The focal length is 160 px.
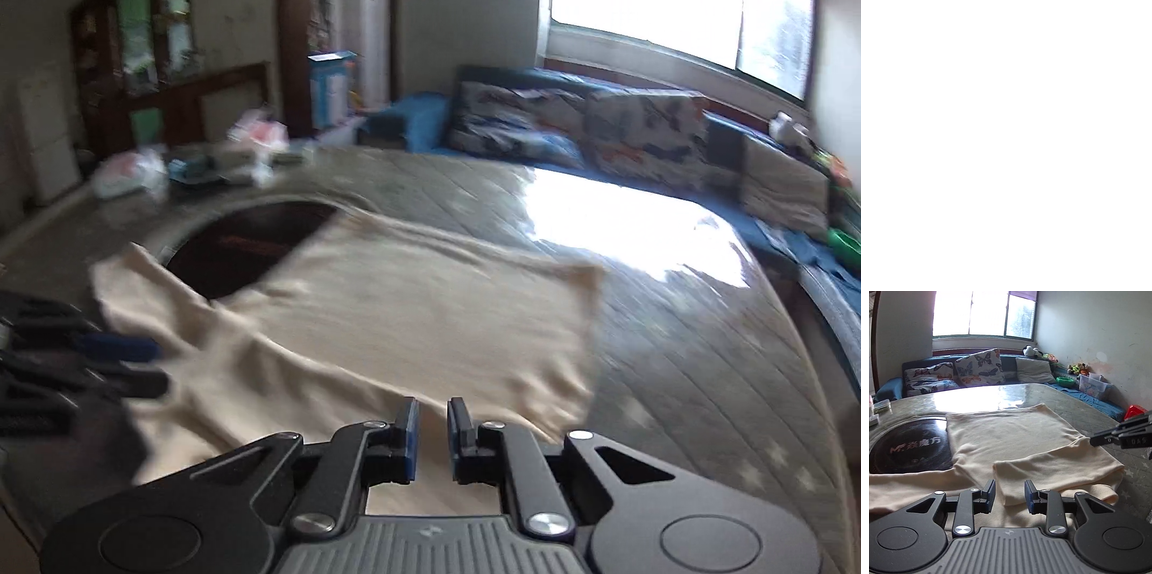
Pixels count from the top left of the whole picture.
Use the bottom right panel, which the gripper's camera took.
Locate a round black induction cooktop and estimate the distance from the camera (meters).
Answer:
(909,448), 0.271 meters

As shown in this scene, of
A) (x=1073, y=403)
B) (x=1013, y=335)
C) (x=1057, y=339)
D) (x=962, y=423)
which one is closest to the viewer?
(x=962, y=423)

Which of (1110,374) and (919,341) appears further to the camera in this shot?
(1110,374)

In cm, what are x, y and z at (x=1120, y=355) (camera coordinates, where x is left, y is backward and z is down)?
(-145.0, -157.9, -105.2)

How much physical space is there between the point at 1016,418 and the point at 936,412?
0.220 meters

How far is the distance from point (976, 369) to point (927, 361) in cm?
63.5

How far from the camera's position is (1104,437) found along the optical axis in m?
0.208

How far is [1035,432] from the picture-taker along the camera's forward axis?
349mm

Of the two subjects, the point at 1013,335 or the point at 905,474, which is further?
the point at 1013,335

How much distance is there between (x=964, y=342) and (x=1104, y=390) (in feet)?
7.540

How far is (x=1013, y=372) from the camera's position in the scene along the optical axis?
2.250 meters

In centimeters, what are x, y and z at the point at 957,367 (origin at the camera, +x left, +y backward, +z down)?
(65.2, -181.2, -81.3)

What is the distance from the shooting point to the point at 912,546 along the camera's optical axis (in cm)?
4.1

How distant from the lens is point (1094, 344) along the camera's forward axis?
188.7 centimetres

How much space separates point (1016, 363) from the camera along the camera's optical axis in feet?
7.257

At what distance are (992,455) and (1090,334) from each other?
255.5 centimetres

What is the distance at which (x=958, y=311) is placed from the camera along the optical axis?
209.8 centimetres

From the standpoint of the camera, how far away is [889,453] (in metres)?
0.249
